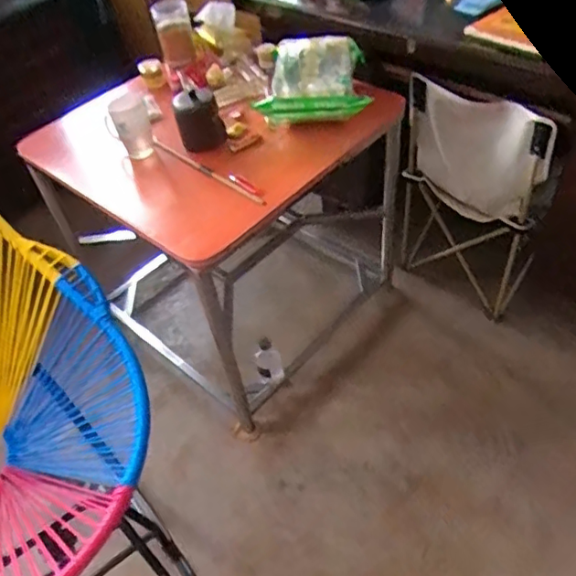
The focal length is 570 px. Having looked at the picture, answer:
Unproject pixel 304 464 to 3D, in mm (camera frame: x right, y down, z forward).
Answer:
(41, 428, 1387)

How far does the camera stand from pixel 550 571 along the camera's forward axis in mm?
1168

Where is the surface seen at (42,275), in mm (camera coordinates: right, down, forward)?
(-522, -26, 1211)

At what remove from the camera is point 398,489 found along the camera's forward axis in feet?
4.337

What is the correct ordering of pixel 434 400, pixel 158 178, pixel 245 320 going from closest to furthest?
1. pixel 158 178
2. pixel 434 400
3. pixel 245 320

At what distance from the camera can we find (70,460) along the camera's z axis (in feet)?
3.764

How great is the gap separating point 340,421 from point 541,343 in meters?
0.661

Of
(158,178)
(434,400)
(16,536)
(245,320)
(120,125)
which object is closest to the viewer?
(16,536)

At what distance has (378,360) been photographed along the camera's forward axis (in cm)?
152.8

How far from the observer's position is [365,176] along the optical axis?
1467 mm

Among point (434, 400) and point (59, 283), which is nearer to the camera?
point (59, 283)

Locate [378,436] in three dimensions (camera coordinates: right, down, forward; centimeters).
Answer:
(22.1, 36.4, 139.7)

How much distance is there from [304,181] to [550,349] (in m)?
0.964

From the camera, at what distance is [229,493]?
55.15 inches

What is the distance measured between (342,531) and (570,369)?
81.2cm

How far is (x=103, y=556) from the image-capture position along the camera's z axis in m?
1.143

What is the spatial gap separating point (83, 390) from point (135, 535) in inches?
12.00

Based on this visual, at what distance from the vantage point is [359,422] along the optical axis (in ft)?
4.654

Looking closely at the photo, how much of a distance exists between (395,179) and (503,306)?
49.0 cm

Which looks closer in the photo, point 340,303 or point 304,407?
point 304,407

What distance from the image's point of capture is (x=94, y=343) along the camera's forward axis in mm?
1128

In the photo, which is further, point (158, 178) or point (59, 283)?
point (158, 178)

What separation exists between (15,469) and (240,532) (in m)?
0.522
